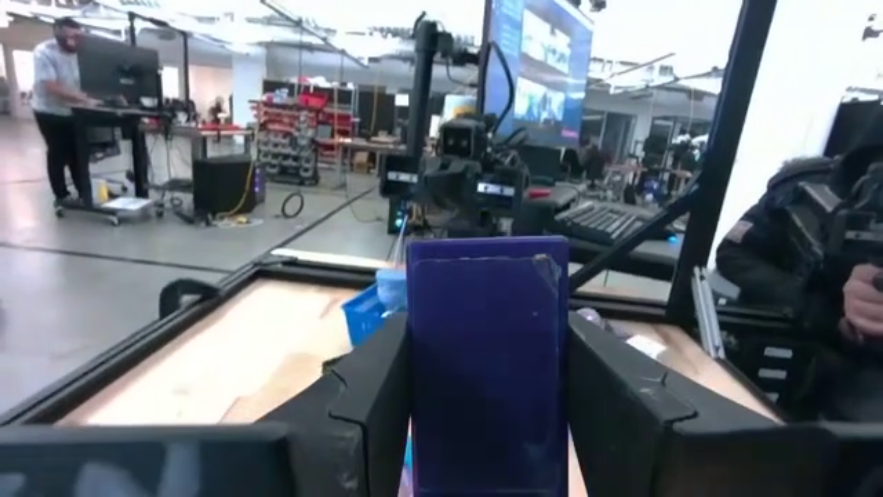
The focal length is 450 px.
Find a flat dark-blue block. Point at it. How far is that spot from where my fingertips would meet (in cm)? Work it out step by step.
Where the fingertips would meet: at (487, 330), depth ≈ 11.0 cm
Flat dark-blue block: at (486, 362), depth ≈ 9.0 cm
Ahead = object depth - fingertip depth = 9.0 - 11.0 = -2.0 cm
Right of the fingertips ≈ -0.2 cm
Down from the fingertips ≈ 0.3 cm
Straight-line distance = sqrt(ahead^2 + right^2 + down^2) = sqrt((-2.0)^2 + (-0.2)^2 + 0.3^2) = 2.0 cm
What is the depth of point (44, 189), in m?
4.463
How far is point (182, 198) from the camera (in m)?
4.394
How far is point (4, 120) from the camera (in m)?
4.825
